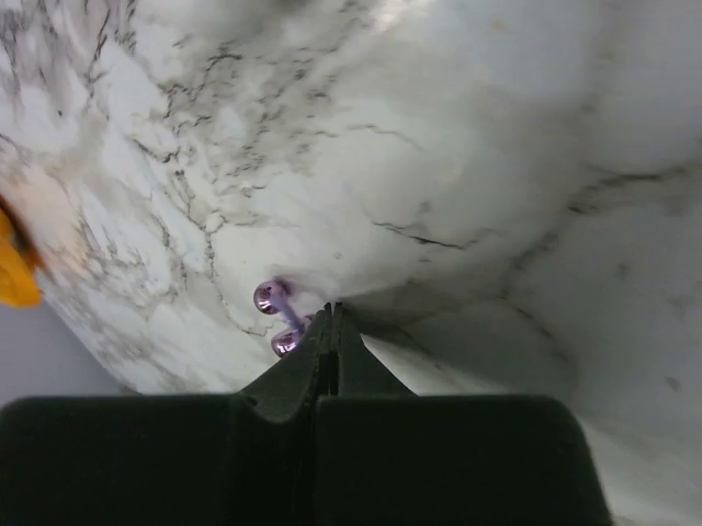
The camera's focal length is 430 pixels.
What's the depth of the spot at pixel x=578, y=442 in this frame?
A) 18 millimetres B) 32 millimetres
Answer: B
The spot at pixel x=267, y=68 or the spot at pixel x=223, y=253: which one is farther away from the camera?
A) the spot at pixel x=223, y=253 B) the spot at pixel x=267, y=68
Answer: A
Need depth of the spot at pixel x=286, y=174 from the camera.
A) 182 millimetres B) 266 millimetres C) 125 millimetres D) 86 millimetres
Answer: C
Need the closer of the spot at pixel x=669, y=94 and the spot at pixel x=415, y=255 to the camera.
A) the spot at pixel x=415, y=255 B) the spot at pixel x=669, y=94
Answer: B
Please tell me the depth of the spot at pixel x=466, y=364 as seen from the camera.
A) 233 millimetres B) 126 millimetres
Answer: B
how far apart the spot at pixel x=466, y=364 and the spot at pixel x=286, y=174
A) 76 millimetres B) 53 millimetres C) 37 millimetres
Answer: A
